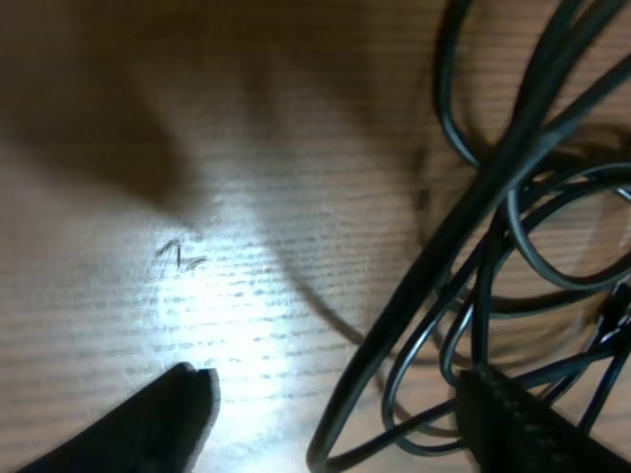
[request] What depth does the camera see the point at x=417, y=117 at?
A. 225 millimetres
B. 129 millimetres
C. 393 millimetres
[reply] B. 129 millimetres
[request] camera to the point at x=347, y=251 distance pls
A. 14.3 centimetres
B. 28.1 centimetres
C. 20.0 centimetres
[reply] A. 14.3 centimetres
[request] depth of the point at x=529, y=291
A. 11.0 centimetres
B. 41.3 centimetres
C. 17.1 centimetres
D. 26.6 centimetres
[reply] C. 17.1 centimetres
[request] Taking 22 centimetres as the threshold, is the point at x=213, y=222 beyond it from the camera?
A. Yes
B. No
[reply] B. No
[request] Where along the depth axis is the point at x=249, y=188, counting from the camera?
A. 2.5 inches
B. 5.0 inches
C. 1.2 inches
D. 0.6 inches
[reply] B. 5.0 inches
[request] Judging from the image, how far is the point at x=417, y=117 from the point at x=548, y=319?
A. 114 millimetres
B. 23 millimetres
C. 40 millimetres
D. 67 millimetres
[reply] A. 114 millimetres
